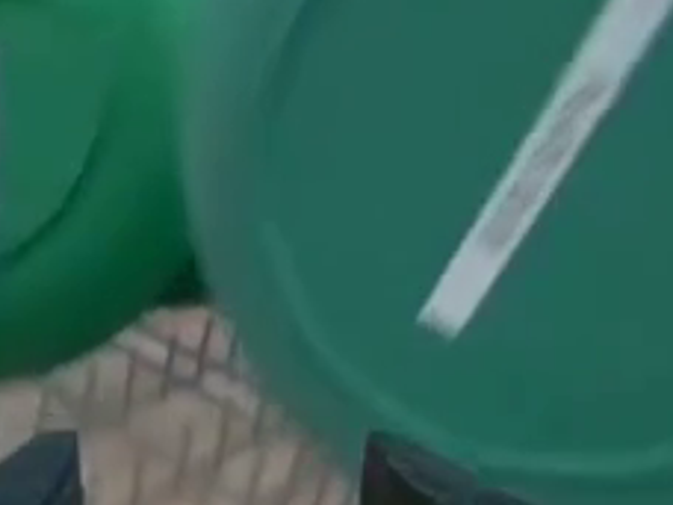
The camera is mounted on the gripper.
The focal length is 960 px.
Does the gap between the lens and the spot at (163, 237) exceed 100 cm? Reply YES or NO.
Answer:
NO
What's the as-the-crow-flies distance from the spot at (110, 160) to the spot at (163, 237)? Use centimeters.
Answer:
4.4
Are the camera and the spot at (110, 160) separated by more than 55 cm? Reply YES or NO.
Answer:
NO
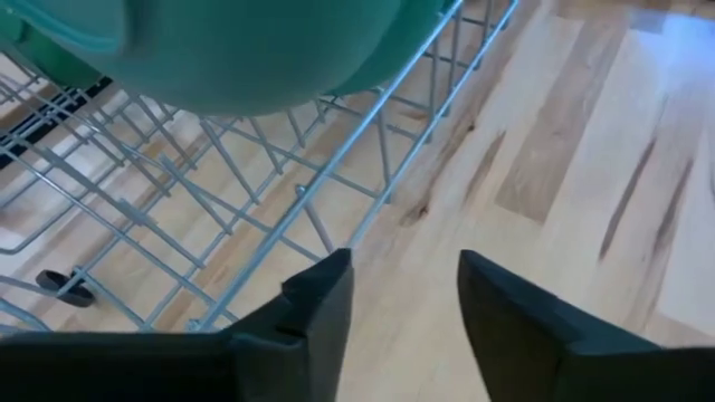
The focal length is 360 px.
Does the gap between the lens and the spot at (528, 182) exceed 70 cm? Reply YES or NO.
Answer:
NO
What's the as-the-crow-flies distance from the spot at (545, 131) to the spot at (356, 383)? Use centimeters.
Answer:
28.4
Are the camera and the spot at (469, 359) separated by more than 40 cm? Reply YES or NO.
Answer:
NO
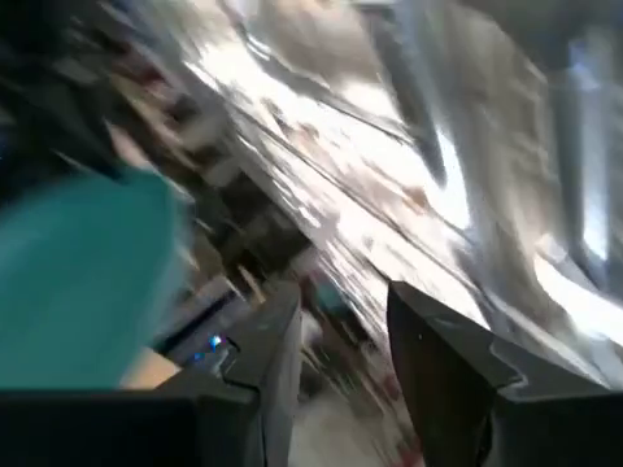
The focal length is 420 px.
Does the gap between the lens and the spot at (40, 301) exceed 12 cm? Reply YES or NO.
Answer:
YES
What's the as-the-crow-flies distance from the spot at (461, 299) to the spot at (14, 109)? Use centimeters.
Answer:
497.2
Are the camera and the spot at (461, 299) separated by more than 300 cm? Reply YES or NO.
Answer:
YES
